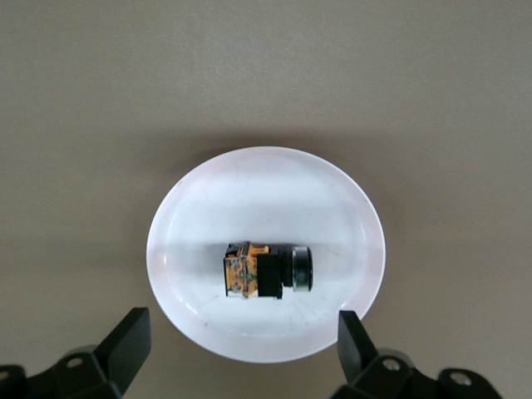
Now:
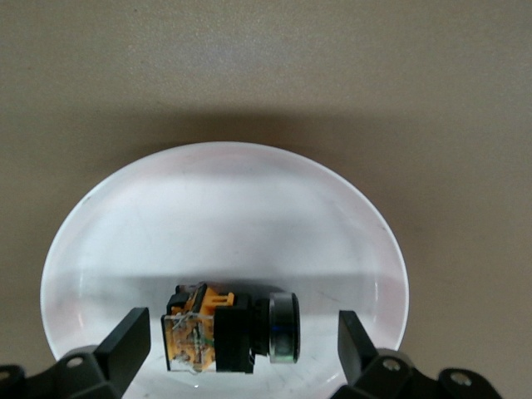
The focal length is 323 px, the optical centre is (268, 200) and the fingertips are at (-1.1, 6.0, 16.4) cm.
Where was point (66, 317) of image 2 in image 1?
[158, 262]
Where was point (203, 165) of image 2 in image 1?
[249, 162]
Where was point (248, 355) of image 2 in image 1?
[279, 285]
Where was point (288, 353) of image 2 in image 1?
[304, 284]
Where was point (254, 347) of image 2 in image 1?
[283, 280]
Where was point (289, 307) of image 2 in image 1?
[305, 255]
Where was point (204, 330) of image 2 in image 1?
[250, 267]
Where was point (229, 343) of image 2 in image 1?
[267, 276]
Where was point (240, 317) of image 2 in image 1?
[273, 260]
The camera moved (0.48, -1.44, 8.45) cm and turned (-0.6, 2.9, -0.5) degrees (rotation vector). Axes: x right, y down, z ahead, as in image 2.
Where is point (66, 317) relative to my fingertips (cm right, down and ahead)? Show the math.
Same point in image 1: (158, 262)
Lens distortion: small
Corrected for the turn = (158, 262) rotated by (0.6, -2.9, 0.5) degrees = (139, 259)
Disparity in x = 139 - 66 = 73 px
Pixels from centre = 139 - 268 = -129 px
Depth = (focal length * move right - pixels from centre * move ahead) / disparity = (323 * 0.48 - (-129) * 8.45) / 73 = (155.04 - (-1090.05)) / 73 = 1245.09 / 73 = 17.1 cm
Right of the camera ~ -10.9 cm
Down from the camera ~ 6.2 cm
From the fingertips = (right, down, depth) - fingertips = (-10.9, 6.2, 17.1) - (-1.1, 6.0, 16.4) = (-9.8, 0.2, 0.7) cm
Would closing now pinch that exact spot? no
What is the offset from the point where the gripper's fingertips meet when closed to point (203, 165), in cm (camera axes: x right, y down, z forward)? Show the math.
Same point in image 1: (249, 162)
Lens distortion: small
Corrected for the turn = (249, 162) rotated by (0.6, -2.9, 0.5) degrees = (233, 158)
Disparity in x = 233 - 203 = 30 px
Pixels from centre = 233 - 268 = -35 px
Depth = (focal length * move right - pixels from centre * move ahead) / disparity = (323 * 0.48 - (-35) * 8.45) / 30 = (155.04 - (-295.75)) / 30 = 450.79 / 30 = 15.0 cm
Right of the camera = (x - centre x) * depth / focal length = (203 - 268) * 15.0 / 323 = -3.0 cm
Down from the camera = (y - centre y) * depth / focal length = (165 - 200) * 15.0 / 323 = -1.6 cm
From the fingertips = (right, down, depth) - fingertips = (-3.0, -1.6, 15.0) - (-1.1, 6.0, 16.4) = (-1.9, -7.6, -1.4) cm
Would closing now pinch that exact spot? no
